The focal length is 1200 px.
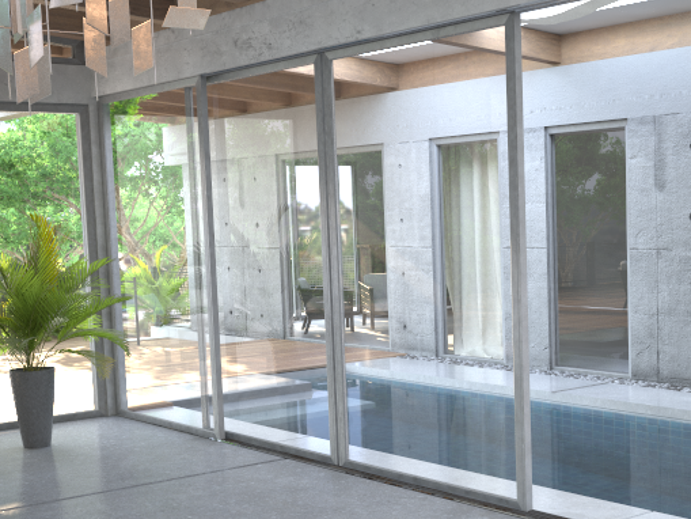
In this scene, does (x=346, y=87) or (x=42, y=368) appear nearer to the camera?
(x=346, y=87)

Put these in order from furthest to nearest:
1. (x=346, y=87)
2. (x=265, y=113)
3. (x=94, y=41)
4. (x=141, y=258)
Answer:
(x=141, y=258), (x=265, y=113), (x=346, y=87), (x=94, y=41)

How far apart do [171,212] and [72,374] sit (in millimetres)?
1907

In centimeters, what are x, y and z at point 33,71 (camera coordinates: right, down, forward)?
(-59, -36, 240)

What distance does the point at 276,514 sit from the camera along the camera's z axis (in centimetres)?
685

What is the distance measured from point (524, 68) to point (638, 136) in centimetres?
180

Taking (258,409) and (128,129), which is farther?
(128,129)

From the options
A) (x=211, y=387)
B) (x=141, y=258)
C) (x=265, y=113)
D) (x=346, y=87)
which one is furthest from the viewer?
(x=141, y=258)

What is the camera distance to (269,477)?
25.7 ft

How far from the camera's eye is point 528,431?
6.58 metres

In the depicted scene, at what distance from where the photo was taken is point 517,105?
6.50 meters

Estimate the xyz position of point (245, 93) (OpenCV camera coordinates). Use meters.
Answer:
(-0.71, -1.18, 8.80)

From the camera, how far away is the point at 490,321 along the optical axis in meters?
6.76

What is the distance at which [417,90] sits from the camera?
7.19 m

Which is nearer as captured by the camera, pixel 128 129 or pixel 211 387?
pixel 211 387

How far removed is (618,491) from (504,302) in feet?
5.03

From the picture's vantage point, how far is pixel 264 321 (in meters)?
8.77

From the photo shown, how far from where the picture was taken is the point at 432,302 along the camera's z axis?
23.6 feet

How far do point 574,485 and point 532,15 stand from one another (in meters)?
4.61

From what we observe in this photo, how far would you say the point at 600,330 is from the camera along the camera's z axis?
11.7m

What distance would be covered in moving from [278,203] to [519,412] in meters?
2.69

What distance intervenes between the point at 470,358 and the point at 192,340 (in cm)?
321

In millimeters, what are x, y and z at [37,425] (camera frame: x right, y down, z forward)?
(-2308, 1258, 9242)
